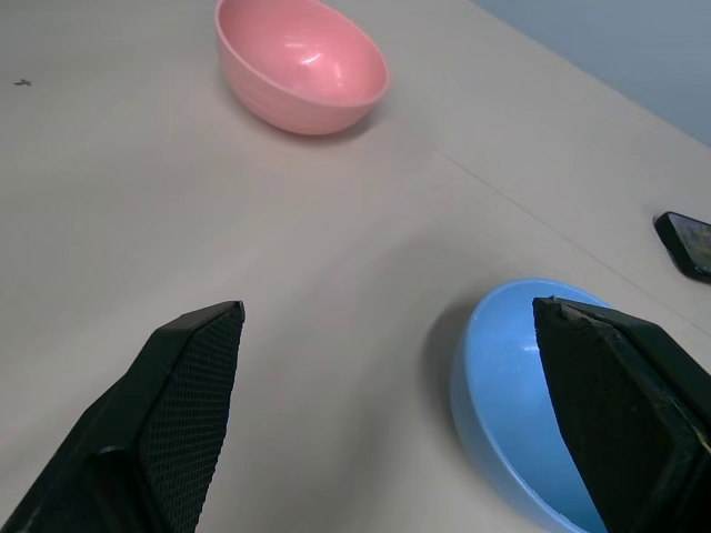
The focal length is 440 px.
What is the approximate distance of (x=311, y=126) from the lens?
316 millimetres

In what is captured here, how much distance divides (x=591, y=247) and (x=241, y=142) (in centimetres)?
31.6

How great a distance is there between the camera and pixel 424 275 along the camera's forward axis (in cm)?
30.4

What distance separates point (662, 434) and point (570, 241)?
1.203ft

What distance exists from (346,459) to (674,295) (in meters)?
0.353

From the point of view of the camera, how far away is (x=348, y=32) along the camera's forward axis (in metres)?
0.369

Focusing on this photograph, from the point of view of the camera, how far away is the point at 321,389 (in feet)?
0.757

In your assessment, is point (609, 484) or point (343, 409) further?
point (343, 409)

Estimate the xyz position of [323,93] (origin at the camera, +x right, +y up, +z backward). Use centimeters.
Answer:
(-2.2, 14.9, -37.7)

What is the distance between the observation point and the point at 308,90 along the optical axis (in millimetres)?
372

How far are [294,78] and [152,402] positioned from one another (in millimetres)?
355

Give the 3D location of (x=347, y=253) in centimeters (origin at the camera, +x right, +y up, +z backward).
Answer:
(-0.1, 0.8, -29.3)

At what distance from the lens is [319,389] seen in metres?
0.230

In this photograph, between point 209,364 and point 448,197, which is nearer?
point 209,364

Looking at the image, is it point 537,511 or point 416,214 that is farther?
point 416,214

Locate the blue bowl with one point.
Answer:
(523,389)

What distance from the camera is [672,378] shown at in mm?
62

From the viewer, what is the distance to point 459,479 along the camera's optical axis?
0.224 metres
